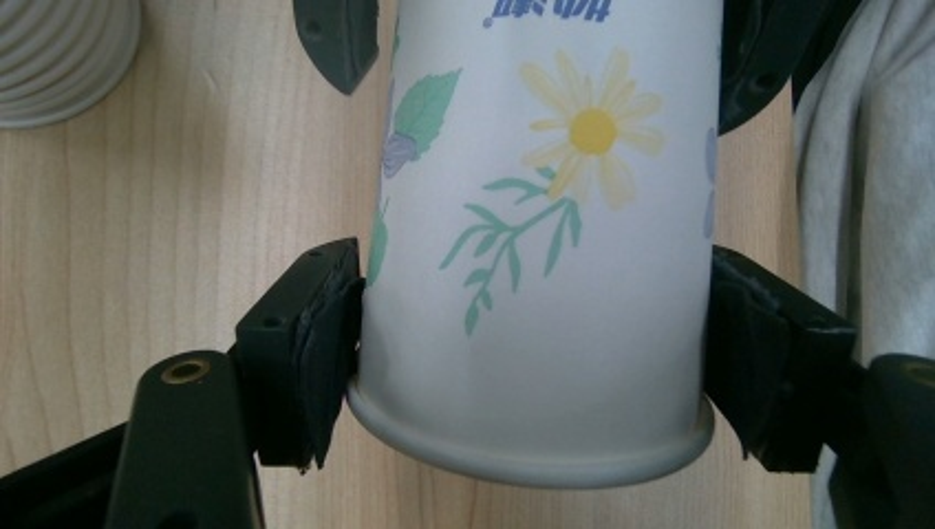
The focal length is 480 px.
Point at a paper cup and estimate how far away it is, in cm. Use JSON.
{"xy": [528, 382], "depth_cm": 5.9}
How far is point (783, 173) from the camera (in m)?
0.17
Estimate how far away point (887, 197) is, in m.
0.15
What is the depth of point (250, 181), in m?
0.15
